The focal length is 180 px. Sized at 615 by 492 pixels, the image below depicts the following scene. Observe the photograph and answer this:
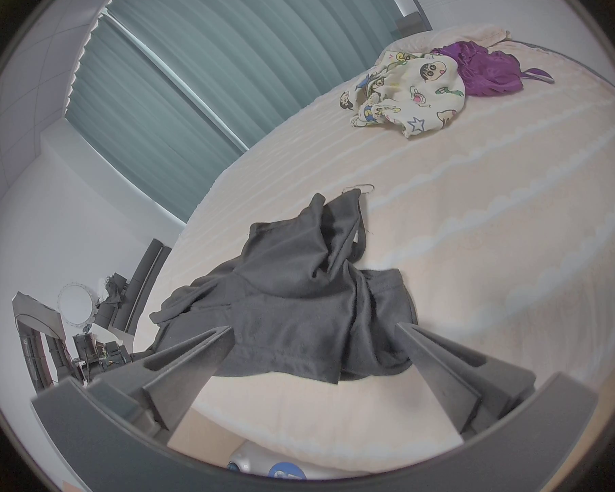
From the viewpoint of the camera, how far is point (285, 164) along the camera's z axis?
455 mm

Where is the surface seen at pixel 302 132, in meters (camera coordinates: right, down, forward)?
(-0.019, -0.410, 0.570)

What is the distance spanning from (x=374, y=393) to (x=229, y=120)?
6.281 ft

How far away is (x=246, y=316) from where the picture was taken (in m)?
0.19

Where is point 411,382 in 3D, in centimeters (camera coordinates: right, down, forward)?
(6.9, 9.1, 8.9)

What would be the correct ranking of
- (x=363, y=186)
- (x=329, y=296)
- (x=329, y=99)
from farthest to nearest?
(x=329, y=99) → (x=363, y=186) → (x=329, y=296)

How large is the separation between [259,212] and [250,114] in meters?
1.48

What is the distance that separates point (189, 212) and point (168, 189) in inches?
17.74

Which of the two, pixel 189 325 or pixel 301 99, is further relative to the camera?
pixel 301 99

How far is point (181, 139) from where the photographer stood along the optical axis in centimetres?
141.4

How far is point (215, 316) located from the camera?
0.23 meters

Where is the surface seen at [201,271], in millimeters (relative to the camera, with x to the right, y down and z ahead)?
(-276, 68, 416)

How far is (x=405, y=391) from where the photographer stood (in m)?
0.09

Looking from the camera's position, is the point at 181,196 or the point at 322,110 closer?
the point at 322,110

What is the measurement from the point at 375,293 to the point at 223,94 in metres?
1.84

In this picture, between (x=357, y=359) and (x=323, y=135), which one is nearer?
(x=357, y=359)

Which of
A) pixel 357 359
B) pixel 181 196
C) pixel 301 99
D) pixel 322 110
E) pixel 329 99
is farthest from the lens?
pixel 181 196

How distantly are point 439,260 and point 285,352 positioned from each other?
148 millimetres

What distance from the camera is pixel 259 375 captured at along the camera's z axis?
156mm

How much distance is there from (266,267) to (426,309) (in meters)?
0.16

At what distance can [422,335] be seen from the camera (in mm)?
70

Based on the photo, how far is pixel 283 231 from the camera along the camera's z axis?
232 mm

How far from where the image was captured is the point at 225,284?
0.26 meters
